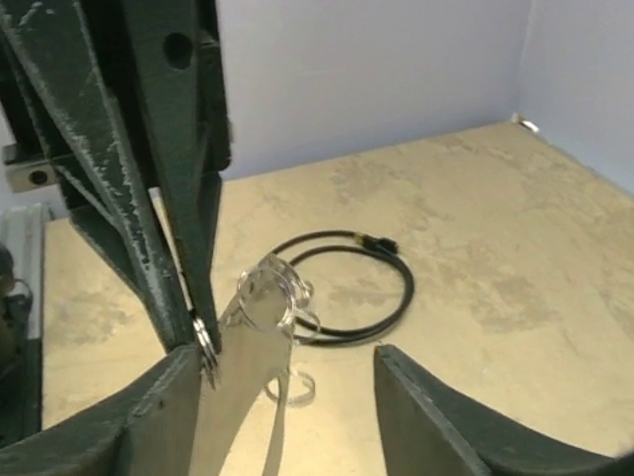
Tell me the distance from the camera to the surface at (229,199). Report lengths in inches. Just the number. -> 30.4
Estimate the distance from the camera to the surface at (172,28). Report lengths in inches. Just the number. -> 6.0
Determine whether the surface at (216,380) is positioned farther from the camera than the surface at (341,242). Answer yes or no. -> no
